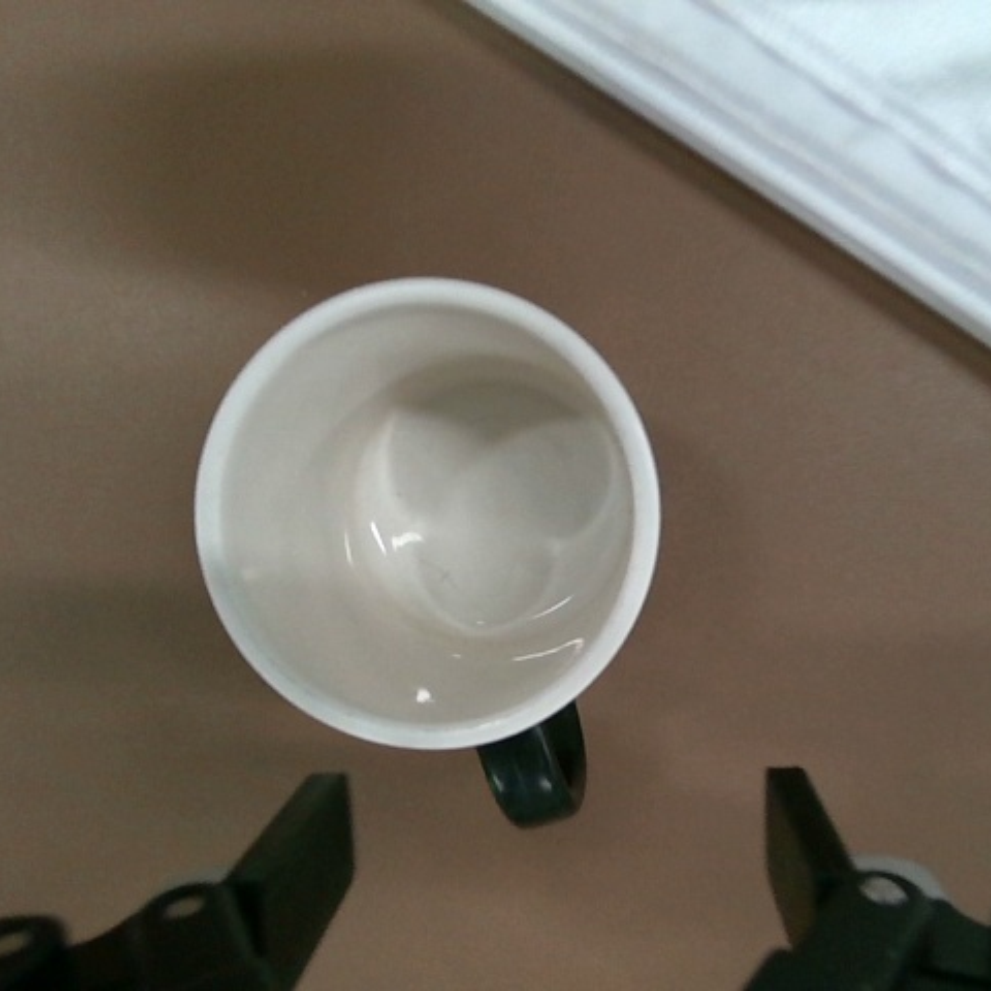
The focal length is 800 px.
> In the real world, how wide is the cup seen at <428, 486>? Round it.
Approximately 0.09 m
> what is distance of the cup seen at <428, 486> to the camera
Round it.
Approximately 0.22 m
